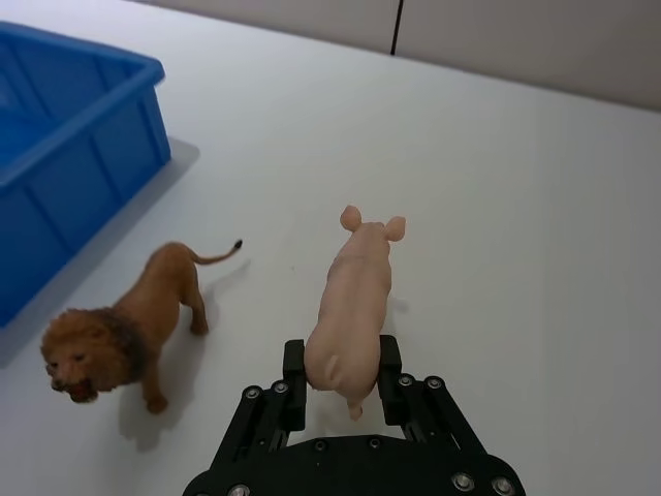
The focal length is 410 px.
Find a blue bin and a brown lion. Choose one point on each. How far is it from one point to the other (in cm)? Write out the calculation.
Blue bin: at (96, 116), depth ≈ 22.7 cm
Brown lion: at (132, 323), depth ≈ 16.0 cm
Difference in the image plane ≈ 11.7 cm
Depth difference = 22.7 - 16.0 = 6.7 cm
Straight-line distance = sqrt(difference in the image plane^2 + depth difference^2) = sqrt(11.7^2 + 6.7^2) = 13.5 cm
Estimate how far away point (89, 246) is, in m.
0.25
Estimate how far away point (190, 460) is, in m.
0.18
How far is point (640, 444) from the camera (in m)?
0.20
